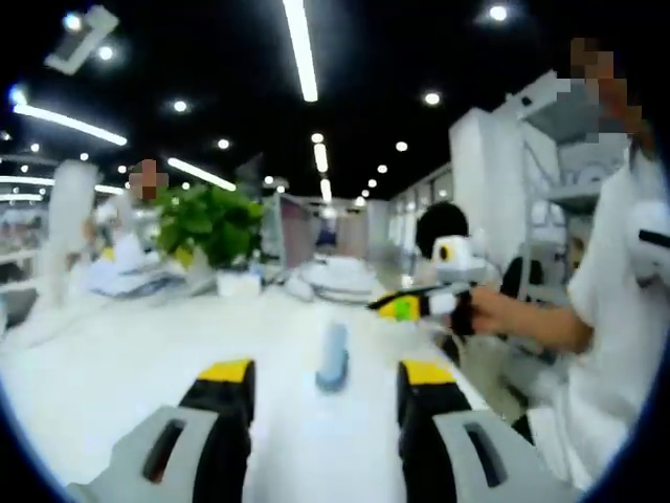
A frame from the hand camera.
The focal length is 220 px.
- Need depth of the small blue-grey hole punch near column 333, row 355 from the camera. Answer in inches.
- 7.3 in.
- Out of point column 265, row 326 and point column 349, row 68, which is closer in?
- Point column 265, row 326.
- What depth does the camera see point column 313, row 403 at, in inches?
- 6.5 in.
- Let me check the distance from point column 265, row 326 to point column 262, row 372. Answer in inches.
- 5.1 in.
